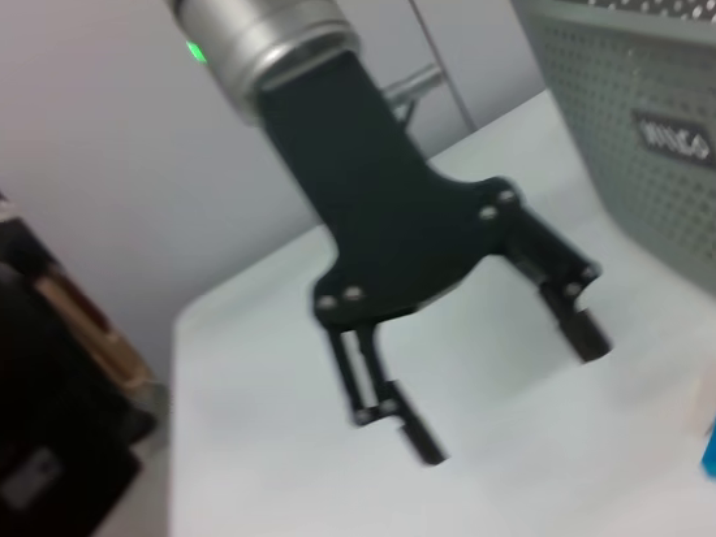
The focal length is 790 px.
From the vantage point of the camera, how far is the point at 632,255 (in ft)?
1.463

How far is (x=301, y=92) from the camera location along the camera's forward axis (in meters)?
0.274

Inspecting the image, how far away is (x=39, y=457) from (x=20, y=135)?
0.901ft

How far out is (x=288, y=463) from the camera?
45.7 centimetres

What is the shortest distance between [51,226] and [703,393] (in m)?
0.579

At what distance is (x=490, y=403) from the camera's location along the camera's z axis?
40.8 cm

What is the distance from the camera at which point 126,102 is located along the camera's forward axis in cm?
68.7

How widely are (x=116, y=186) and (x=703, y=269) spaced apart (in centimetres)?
51.6

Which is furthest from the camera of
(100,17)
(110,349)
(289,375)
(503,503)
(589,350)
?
(110,349)

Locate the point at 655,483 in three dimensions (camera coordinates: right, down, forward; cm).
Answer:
(12.0, 8.7, 31.6)

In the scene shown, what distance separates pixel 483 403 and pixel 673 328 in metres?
0.102

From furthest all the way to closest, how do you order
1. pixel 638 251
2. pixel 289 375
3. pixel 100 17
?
pixel 100 17, pixel 289 375, pixel 638 251

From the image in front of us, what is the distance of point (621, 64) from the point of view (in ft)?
1.056

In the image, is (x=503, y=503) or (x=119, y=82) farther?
(x=119, y=82)

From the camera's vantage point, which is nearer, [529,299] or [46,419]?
[529,299]

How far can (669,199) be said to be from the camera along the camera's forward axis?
359 millimetres

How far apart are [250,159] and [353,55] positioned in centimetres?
46.3

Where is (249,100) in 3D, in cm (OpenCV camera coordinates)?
(-3.8, -5.9, 27.9)

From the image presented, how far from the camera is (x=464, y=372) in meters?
0.439

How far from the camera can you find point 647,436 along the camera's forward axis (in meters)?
0.337

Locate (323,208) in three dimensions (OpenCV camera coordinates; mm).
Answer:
(-12, -21, 274)

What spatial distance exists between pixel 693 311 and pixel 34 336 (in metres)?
0.532

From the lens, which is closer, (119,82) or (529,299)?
(529,299)
